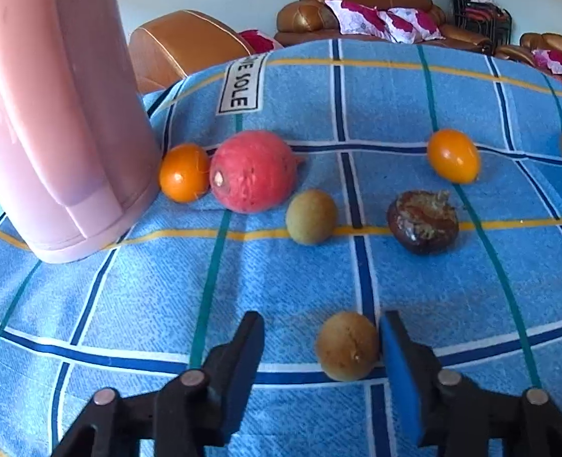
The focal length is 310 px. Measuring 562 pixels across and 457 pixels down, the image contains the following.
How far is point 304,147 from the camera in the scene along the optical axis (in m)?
0.219

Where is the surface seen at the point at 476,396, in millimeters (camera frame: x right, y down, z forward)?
(48, 43, 57)

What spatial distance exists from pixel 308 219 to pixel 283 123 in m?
0.102

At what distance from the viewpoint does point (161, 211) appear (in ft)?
0.639

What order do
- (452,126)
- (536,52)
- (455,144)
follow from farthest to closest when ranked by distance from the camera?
(536,52) > (452,126) > (455,144)

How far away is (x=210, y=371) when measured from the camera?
80 mm

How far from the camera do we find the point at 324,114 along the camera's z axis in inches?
8.84

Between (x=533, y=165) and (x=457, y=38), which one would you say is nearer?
(x=533, y=165)

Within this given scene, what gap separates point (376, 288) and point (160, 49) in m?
1.147

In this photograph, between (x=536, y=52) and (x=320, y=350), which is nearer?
(x=320, y=350)

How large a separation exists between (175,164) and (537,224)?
0.245 meters

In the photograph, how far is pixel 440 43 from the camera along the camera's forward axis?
6.858 ft

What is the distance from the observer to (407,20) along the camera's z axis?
206.6 centimetres

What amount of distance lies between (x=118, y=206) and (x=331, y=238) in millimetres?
136

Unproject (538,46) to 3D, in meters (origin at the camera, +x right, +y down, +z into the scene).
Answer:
(2.783, -2.143, 2.068)

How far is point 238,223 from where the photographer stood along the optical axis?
0.181 m

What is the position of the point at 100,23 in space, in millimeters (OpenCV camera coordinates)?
(-109, -118, 125)

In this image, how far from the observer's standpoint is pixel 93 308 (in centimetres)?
14.8

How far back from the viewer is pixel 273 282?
0.148 m

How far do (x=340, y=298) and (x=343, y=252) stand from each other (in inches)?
1.09

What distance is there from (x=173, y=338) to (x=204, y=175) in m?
0.103

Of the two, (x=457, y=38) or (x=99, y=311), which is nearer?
(x=99, y=311)

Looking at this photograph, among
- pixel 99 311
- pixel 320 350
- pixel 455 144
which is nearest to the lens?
pixel 320 350
